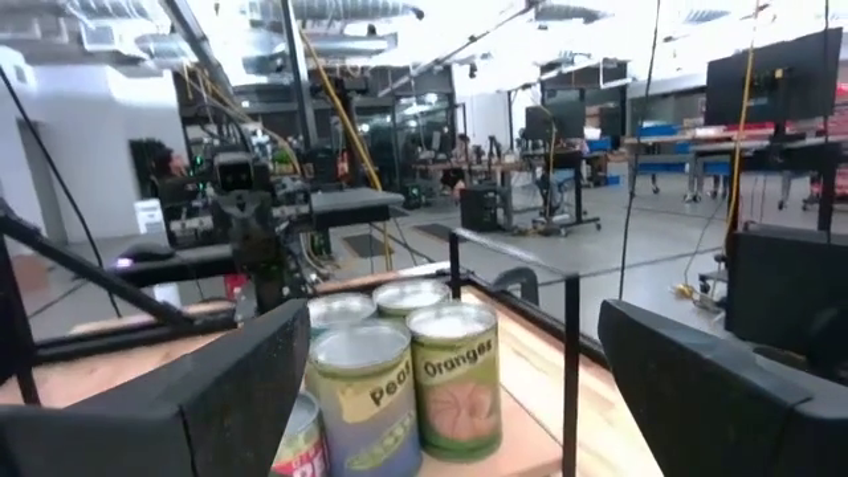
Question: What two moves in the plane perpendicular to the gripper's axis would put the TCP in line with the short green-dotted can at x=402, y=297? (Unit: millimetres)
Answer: left 28mm, then down 124mm

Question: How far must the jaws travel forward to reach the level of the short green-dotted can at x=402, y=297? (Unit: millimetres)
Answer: 243mm

